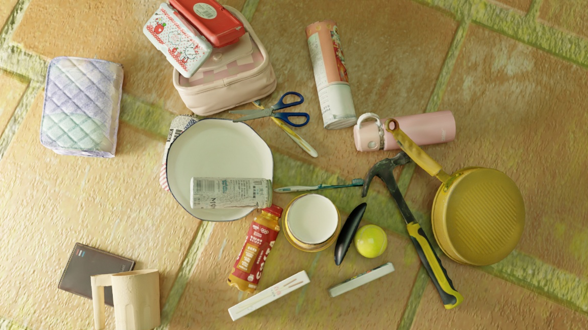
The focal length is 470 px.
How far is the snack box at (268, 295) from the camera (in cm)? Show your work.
Opposite edges: (229, 315), (307, 275)
True span across the view ≈ 16.6 cm
Span in the image = √((307 − 229)² + (315 − 275)²) = 88 px
Depth = focal length × true span / span in the image = 470 × 16.6 / 88 = 88.7 cm
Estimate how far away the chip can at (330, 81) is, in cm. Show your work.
Opposite edges: (320, 21), (341, 129)
True span across the view ≈ 22.6 cm
Span in the image = √((341 − 320)² + (129 − 21)²) = 110 px
Depth = focal length × true span / span in the image = 470 × 22.6 / 110 = 96.6 cm
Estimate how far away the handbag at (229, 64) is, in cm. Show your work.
Opposite edges: (224, 5), (275, 86)
True span across the view ≈ 19.7 cm
Span in the image = √((275 − 224)² + (86 − 5)²) = 96 px
Depth = focal length × true span / span in the image = 470 × 19.7 / 96 = 96.4 cm
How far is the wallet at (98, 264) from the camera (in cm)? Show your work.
Opposite edges: (72, 249), (133, 269)
True span across the view ≈ 12.4 cm
Span in the image = √((133 − 72)² + (269 − 249)²) = 64 px
Depth = focal length × true span / span in the image = 470 × 12.4 / 64 = 91.1 cm
